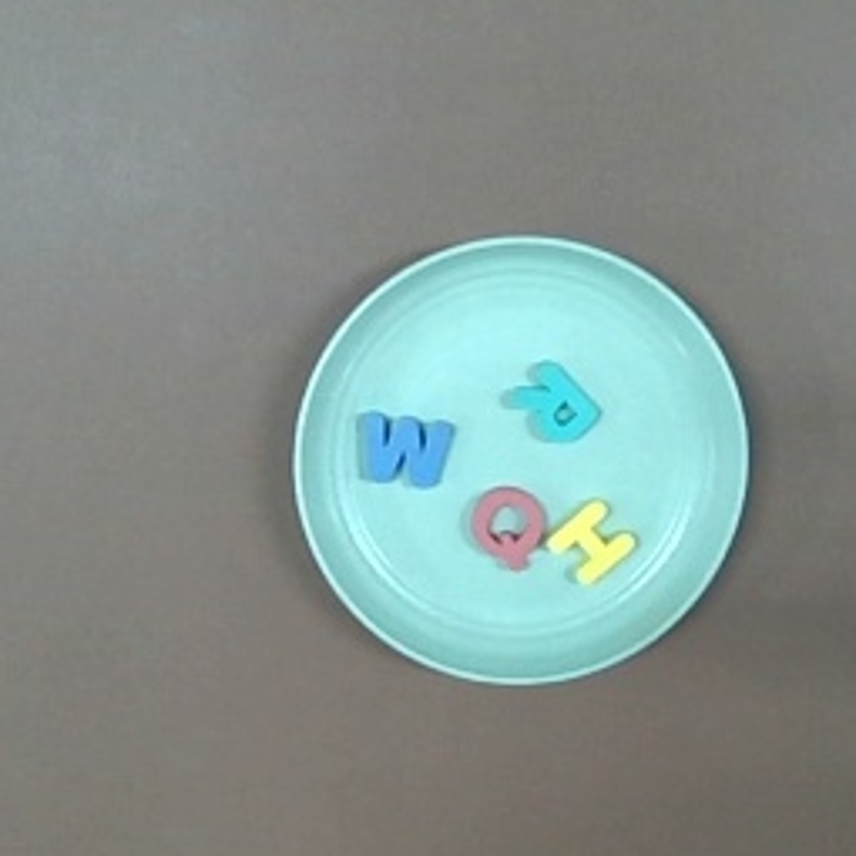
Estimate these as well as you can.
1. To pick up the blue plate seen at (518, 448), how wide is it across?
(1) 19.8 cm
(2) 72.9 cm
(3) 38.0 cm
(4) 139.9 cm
(1)
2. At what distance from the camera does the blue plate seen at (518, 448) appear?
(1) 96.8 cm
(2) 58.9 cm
(2)
